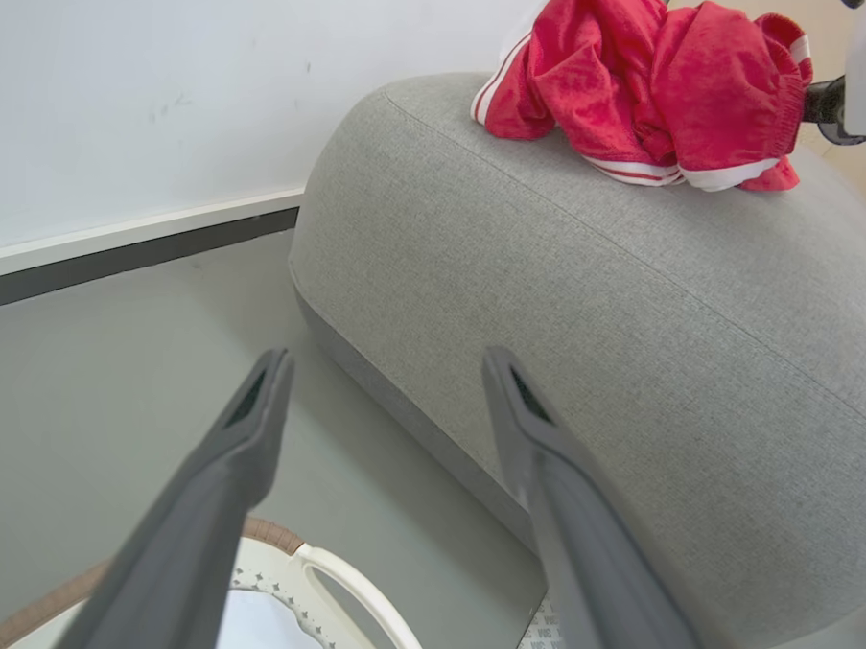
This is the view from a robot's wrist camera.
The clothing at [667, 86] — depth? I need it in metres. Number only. 0.33
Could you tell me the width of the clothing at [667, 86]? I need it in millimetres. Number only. 128
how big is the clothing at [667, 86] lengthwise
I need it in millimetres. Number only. 191
